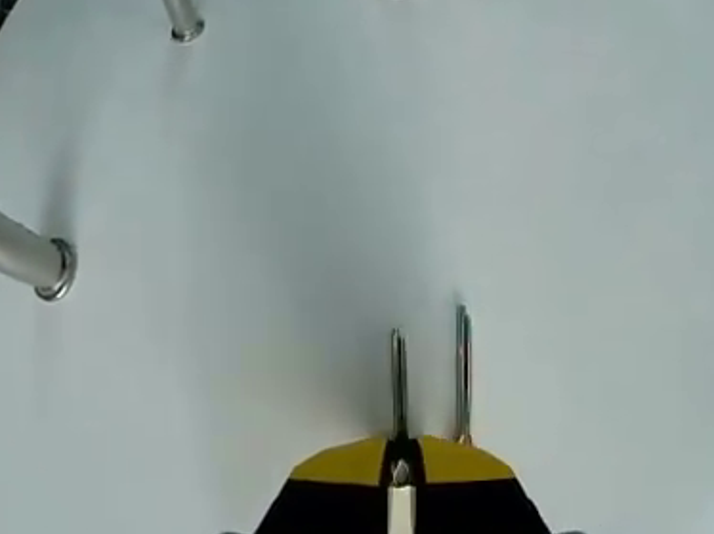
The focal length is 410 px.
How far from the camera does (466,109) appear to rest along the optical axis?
15.9 cm

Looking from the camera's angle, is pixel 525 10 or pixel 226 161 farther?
pixel 525 10

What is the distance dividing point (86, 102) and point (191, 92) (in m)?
0.065

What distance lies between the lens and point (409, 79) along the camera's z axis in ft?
0.535

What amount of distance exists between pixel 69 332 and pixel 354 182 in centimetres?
12.9

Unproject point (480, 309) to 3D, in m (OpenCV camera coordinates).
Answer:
(0.042, 0.015, 0.135)

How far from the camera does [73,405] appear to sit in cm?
12.3

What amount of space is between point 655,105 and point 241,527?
0.908 ft

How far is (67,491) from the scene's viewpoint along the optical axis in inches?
4.41

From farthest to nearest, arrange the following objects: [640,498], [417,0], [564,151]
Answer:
1. [417,0]
2. [564,151]
3. [640,498]

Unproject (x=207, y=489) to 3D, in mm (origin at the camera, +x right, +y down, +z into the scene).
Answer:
(-52, 76, 116)

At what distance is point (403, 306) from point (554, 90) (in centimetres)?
12.9

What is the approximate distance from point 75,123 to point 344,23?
0.475 ft

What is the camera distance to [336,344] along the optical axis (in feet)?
0.431

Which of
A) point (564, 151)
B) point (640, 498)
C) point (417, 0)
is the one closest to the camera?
point (640, 498)

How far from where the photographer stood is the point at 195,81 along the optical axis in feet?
0.535

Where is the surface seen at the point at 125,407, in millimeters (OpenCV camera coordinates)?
(-85, 51, 123)

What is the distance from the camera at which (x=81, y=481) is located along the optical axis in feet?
0.374

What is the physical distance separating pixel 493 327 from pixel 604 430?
61 millimetres

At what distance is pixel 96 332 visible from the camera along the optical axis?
13.1 cm

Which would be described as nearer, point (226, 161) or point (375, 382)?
point (375, 382)

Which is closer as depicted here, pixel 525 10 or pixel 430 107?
pixel 430 107

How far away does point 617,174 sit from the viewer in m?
0.152
